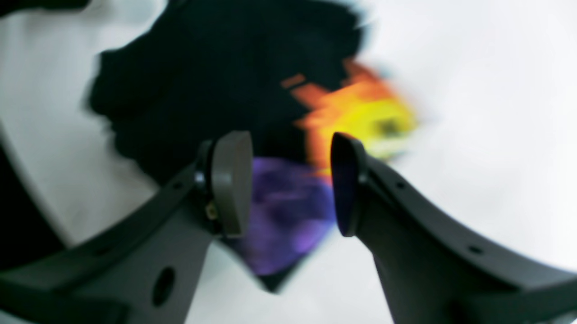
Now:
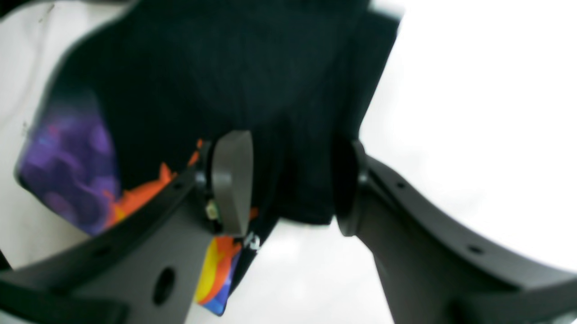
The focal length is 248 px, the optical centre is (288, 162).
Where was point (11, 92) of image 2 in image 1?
[62, 76]
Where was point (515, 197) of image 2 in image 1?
[520, 178]
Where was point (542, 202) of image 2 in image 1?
[548, 183]
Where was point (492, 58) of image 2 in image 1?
[505, 41]
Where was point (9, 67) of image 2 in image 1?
[59, 54]
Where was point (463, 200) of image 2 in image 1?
[467, 178]
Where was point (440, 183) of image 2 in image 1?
[444, 162]
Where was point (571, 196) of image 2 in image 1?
out of view
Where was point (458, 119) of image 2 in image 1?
[466, 100]
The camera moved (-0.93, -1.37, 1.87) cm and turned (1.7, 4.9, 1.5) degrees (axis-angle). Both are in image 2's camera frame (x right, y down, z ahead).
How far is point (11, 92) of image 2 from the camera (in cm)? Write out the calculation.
In image 1: (62, 76)
Lens distortion: too large to triangulate
Depth by eye ≈ 23.3 cm
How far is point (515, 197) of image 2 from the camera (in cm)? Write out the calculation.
In image 1: (520, 178)
Lens distortion: small
With the camera's turn undone = (520, 178) rotated by (-1.7, -4.9, -1.5) degrees = (484, 179)
Shift in x = 484 − 515 = -31 px
Pixels from centre = 484 − 288 = 196 px
Depth = (focal length × move right − pixels from centre × move ahead) ÷ shift = (248 × (-0.93) − 196 × 1.87) ÷ (-31) = (-230.64 − 366.52) ÷ (-31) = -597.16 ÷ (-31) = 19.3 cm
